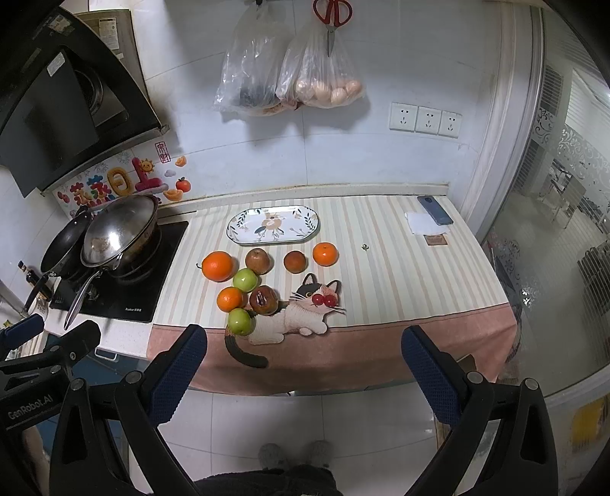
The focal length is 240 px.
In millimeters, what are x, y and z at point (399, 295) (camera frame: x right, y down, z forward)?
(237, 92, 548)

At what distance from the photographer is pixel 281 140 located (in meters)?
0.670

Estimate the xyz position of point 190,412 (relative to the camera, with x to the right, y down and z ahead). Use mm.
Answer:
(-632, 857, 996)

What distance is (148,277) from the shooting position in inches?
24.91

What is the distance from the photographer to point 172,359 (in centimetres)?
7.8

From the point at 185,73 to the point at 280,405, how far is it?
1.431 m

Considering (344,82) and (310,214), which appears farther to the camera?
(310,214)

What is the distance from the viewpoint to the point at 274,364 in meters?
0.462

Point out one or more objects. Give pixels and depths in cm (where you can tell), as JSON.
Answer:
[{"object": "phone", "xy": [434, 214], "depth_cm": 72.9}, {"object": "oval floral plate", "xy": [273, 224], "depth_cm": 73.4}, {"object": "glass door", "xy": [553, 248]}]

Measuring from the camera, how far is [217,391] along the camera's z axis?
0.574 meters

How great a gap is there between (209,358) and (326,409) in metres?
0.835

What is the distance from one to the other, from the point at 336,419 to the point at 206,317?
89.0 centimetres

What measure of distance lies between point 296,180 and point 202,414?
4.140 feet

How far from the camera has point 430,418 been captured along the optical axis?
0.914 meters

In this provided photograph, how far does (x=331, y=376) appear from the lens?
48.4 cm

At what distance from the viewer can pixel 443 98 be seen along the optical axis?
52.2cm

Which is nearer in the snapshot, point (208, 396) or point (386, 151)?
point (386, 151)

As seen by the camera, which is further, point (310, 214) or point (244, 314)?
point (310, 214)
